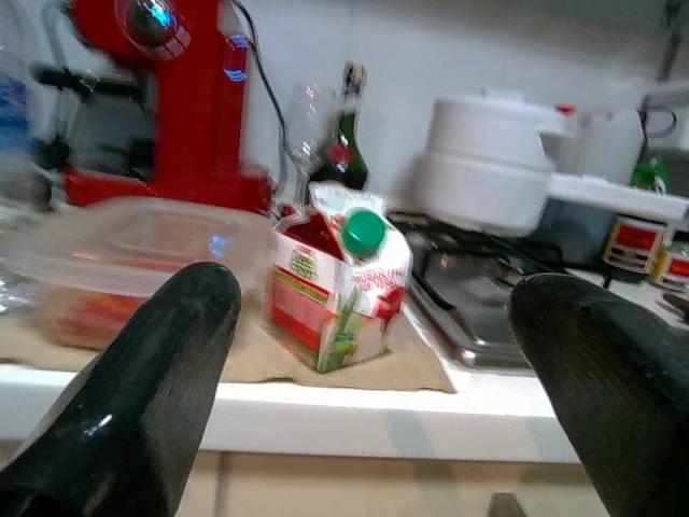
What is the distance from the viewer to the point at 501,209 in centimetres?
59.5

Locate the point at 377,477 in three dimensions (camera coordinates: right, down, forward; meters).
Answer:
(0.022, 0.150, 0.293)

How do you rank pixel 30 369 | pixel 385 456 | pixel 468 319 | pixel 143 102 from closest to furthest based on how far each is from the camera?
pixel 30 369, pixel 385 456, pixel 468 319, pixel 143 102

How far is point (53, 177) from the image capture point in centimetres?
55.5

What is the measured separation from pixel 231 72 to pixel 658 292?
2.184ft

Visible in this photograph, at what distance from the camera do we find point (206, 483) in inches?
11.00

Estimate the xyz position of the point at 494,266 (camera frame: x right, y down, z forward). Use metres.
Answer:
(0.183, 0.015, 0.531)

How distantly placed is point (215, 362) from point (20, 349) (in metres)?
0.229

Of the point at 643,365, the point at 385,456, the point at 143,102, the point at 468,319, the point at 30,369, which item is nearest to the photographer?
the point at 643,365

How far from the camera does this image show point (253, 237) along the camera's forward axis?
0.329 meters

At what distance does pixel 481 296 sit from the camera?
43.4 centimetres

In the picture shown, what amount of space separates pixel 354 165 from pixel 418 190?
4.16 inches

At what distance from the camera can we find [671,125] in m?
0.791

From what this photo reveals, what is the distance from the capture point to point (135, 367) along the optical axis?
2.34 inches

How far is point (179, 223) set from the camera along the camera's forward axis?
1.132 feet

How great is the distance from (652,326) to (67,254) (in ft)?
0.842

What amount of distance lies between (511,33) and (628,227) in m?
0.408

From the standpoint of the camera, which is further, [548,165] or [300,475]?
[548,165]

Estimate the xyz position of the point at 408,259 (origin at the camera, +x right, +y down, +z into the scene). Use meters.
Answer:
(0.044, 0.003, 0.299)

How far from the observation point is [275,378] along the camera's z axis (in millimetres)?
263

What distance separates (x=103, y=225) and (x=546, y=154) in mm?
536

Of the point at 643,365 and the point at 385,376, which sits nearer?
the point at 643,365
